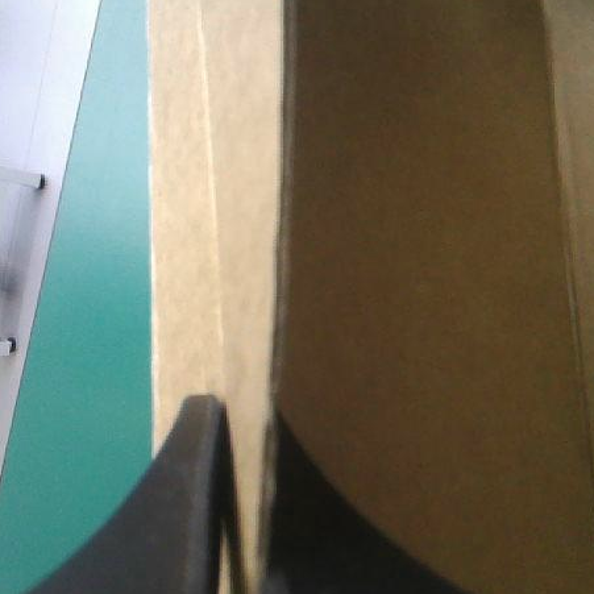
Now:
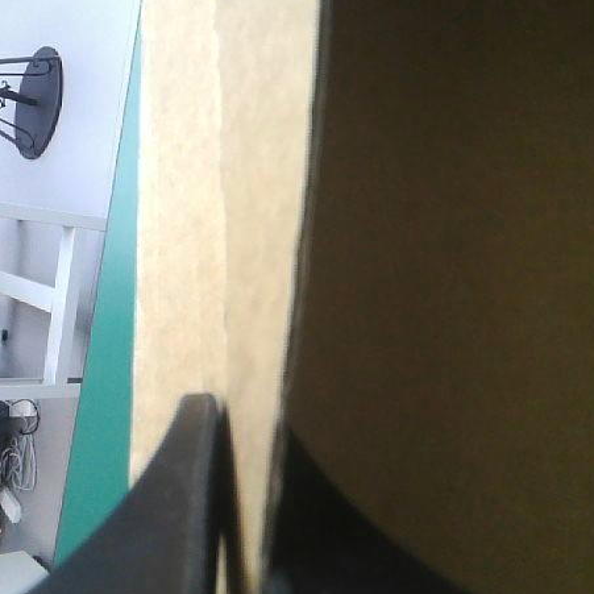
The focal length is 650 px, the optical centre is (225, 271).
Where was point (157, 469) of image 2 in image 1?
on the gripper
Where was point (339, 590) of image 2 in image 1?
on the gripper
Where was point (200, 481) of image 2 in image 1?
on the gripper
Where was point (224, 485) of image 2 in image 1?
on the gripper
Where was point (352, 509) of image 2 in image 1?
on the gripper
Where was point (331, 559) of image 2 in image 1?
on the gripper
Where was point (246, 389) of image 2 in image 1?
moved
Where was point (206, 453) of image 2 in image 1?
on the gripper
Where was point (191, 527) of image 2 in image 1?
on the gripper
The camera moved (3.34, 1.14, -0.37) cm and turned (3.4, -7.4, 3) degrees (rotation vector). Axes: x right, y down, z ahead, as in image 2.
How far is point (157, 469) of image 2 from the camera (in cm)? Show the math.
Same point in image 1: it moves with the camera, so can't triangulate
Depth by eye ≈ 9.0 cm
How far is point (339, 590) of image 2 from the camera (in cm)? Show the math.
Same point in image 1: it moves with the camera, so can't triangulate
Depth by eye ≈ 6.2 cm
